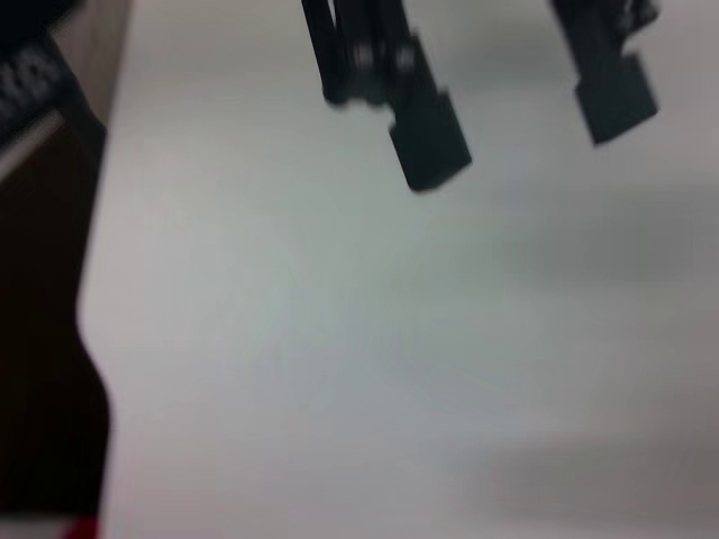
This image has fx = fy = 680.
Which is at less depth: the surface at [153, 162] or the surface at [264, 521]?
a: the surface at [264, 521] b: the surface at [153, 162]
a
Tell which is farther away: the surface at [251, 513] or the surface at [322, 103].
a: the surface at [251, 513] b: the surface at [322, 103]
b
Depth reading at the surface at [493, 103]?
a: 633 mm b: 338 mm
b
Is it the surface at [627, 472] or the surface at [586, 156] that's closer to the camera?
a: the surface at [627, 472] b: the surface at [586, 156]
a
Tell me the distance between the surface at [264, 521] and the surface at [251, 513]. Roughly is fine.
6 mm.
